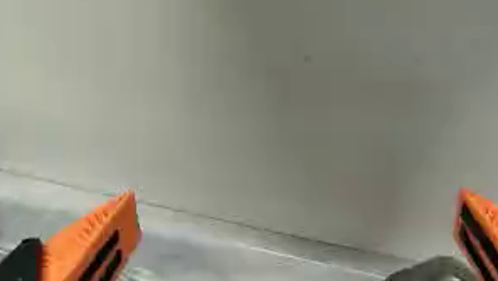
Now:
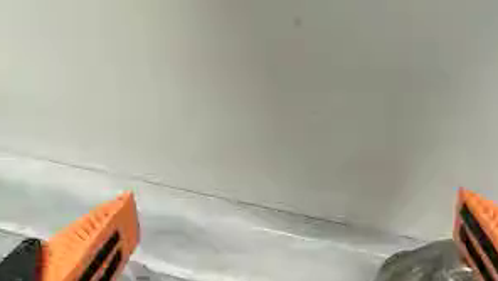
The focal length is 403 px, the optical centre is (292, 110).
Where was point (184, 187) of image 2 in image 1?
[194, 212]
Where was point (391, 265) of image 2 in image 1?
out of view
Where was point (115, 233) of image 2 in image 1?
on the gripper
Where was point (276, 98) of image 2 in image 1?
[284, 127]
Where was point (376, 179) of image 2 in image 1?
[377, 204]
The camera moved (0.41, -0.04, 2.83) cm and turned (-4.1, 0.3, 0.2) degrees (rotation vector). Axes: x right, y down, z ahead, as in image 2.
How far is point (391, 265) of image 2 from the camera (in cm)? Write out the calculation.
Match in image 1: out of view, so can't triangulate
Estimated depth: about 25.3 cm
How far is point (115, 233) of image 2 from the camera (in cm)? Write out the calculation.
Match in image 1: it moves with the camera, so can't triangulate
Estimated depth: about 16.1 cm
